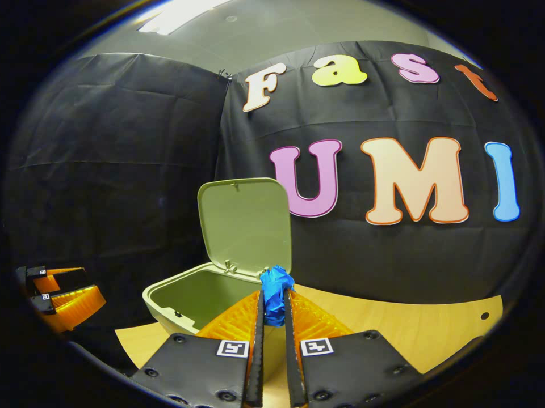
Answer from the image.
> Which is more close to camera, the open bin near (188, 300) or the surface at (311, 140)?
open bin near (188, 300)
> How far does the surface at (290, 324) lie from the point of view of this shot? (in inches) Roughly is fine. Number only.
3
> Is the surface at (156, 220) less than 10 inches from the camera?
No.
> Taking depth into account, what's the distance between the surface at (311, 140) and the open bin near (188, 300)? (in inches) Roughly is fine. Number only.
26
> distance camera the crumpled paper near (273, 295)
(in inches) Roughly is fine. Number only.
5
